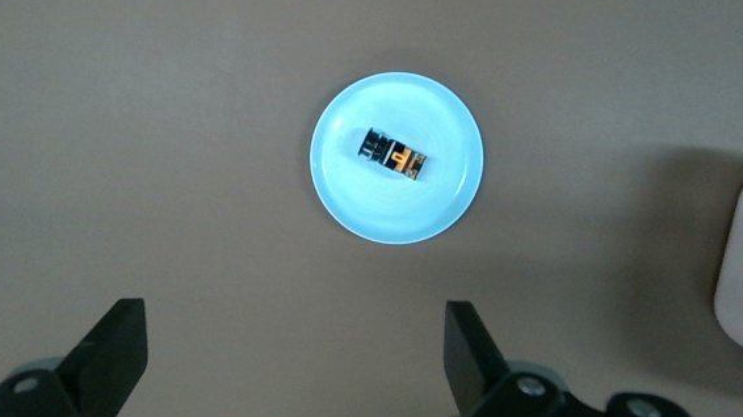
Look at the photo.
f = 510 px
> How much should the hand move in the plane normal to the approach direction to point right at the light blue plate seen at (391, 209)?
8.1 cm right, then 5.2 cm down.
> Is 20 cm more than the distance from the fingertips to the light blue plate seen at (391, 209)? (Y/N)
N.
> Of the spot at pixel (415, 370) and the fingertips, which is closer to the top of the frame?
The fingertips.
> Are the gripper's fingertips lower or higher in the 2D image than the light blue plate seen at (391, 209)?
Lower.
